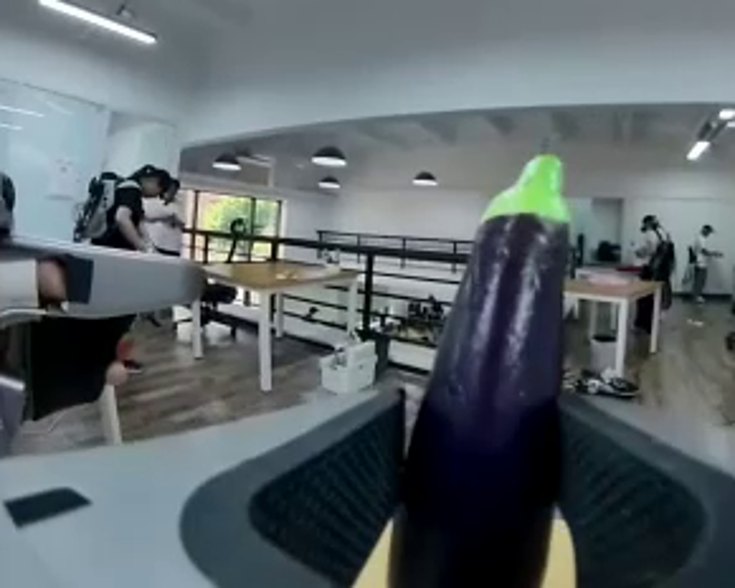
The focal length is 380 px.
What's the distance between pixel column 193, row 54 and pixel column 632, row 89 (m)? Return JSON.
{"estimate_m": 5.64}

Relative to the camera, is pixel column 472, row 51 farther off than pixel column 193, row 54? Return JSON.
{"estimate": false}

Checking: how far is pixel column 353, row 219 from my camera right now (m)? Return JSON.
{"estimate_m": 6.83}

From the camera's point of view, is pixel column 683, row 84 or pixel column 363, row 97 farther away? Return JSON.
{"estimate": "pixel column 363, row 97"}

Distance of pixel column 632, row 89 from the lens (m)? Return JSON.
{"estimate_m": 1.98}

